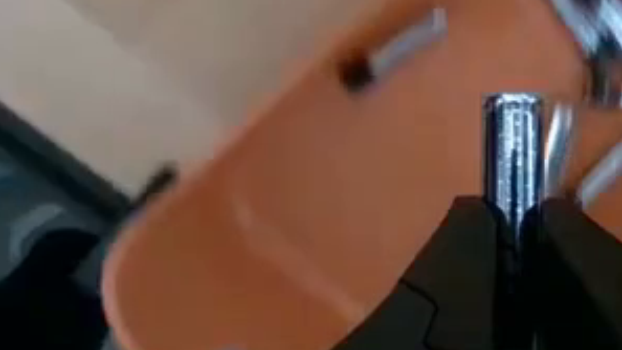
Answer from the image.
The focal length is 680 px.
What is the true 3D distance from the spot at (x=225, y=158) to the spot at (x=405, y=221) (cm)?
7.4
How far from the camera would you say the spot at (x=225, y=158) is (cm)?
23.6
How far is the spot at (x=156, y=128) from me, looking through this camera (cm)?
25.8
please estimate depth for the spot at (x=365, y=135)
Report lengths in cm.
25.3
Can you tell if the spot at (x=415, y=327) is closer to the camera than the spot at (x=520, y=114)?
yes
